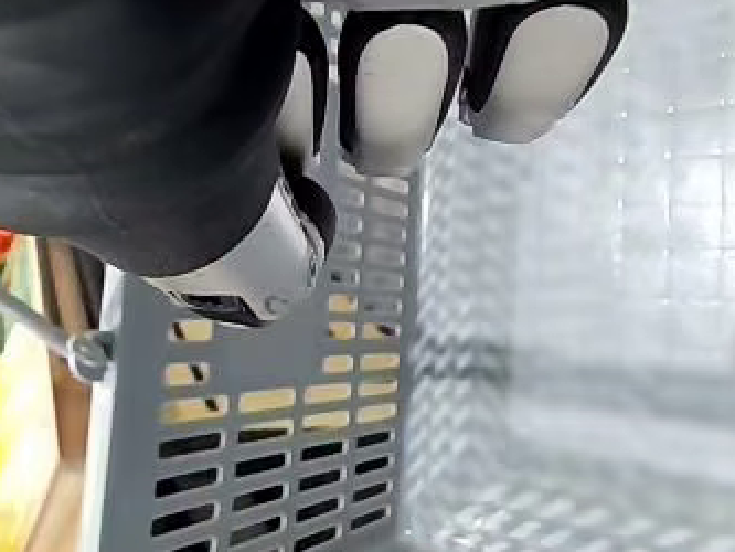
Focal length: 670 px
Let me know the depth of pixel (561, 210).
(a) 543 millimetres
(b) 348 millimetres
(b) 348 millimetres

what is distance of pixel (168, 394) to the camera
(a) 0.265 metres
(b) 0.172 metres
(a) 0.265 metres

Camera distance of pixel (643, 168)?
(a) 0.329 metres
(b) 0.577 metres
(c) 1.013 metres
(a) 0.329 metres

